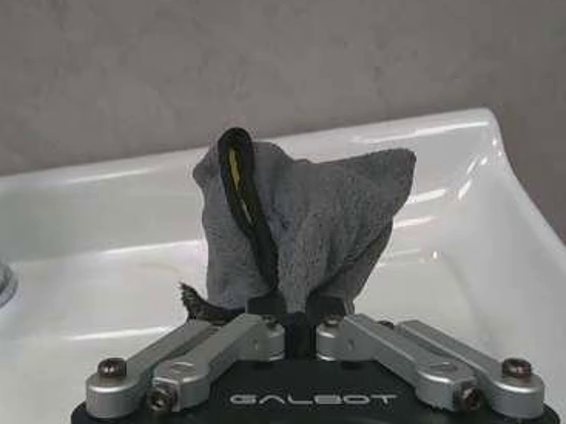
How far back is pixel (x=0, y=286) relative to pixel (x=535, y=275), as seen by the camera? Report lengths in centimeters. Return JSON. Answer: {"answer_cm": 8.6}
Report the depth value at pixel (x=347, y=25). Report lengths in centimeters. Return JSON. Answer: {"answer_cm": 42.2}
camera distance: pixel (x=127, y=335) less than pixel (x=525, y=111)? Return JSON. Answer: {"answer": true}
How far is pixel (x=296, y=70) from where the picture was taken? Report lengths in centimeters. Return JSON. Answer: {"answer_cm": 43.8}
Estimate the camera's range to pixel (x=443, y=164). Report lengths in centimeters. Return JSON. Answer: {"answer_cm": 44.4}
